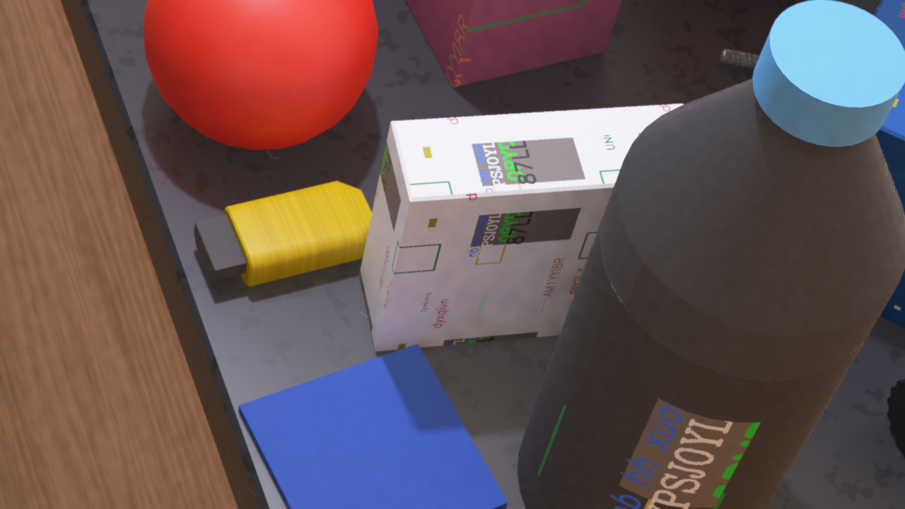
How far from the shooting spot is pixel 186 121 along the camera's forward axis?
59.2 cm

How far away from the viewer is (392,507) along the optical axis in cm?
54.1

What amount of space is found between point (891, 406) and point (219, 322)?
198 millimetres

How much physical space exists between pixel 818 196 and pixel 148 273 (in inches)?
41.42

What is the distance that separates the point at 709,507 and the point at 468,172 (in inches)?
4.24

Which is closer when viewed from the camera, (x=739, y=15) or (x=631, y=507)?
(x=631, y=507)

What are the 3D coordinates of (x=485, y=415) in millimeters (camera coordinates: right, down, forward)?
(9, 46, 567)

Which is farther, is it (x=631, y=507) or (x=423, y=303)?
(x=423, y=303)

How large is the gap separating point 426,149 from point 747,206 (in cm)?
12.0

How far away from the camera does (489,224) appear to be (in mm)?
531

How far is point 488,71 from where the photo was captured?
2.093ft

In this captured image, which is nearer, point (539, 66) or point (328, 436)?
point (328, 436)

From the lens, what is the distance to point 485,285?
0.56 m

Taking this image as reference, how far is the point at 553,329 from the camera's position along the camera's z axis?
583 millimetres

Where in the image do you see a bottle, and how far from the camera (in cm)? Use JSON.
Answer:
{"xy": [728, 281], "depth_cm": 43.6}

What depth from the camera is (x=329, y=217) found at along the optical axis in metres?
0.58

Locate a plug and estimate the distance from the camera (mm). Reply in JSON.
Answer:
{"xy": [285, 234], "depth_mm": 576}

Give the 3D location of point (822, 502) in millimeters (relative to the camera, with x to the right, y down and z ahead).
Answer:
(107, 71, 567)

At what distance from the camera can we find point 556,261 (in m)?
0.55
